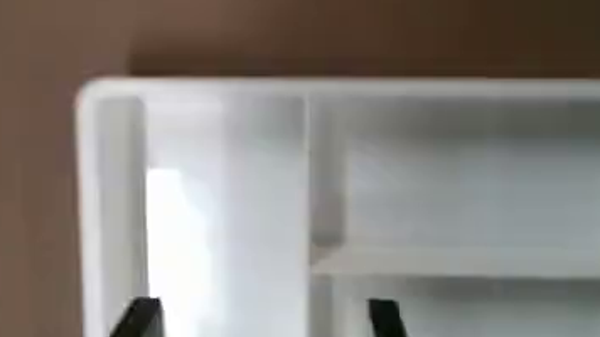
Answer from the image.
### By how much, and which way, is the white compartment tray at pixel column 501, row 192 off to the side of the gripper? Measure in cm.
right 8.8 centimetres

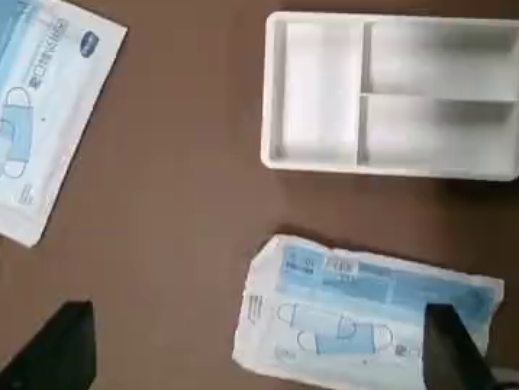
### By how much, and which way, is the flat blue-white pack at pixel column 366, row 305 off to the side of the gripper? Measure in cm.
right 7.3 centimetres

